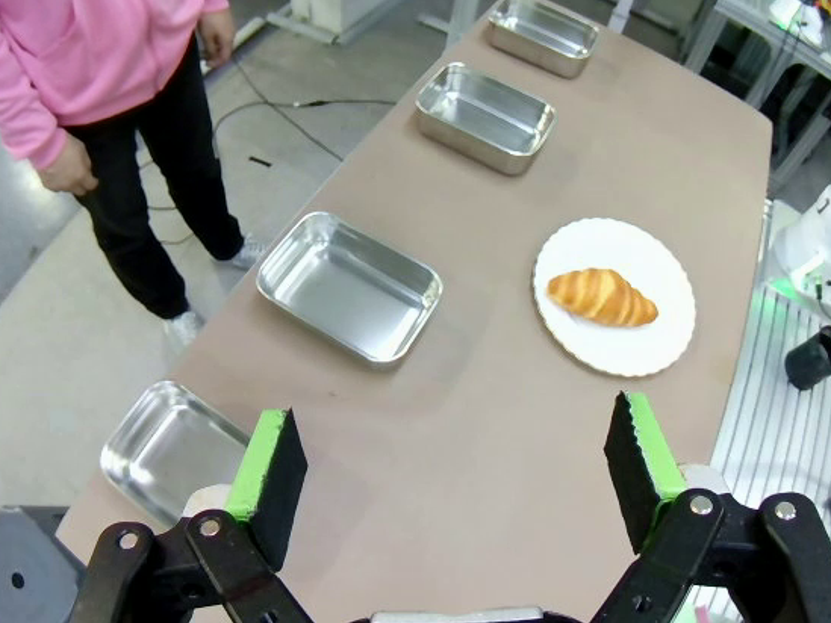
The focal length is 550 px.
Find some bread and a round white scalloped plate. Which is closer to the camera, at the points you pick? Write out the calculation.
Bread: pixel (597, 294), depth ≈ 62.5 cm
Round white scalloped plate: pixel (619, 247), depth ≈ 69.9 cm
Comparison: 62.5 < 69.9
Closer: bread
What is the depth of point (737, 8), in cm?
134.4
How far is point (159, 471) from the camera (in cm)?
51.3
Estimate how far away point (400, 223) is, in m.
0.697
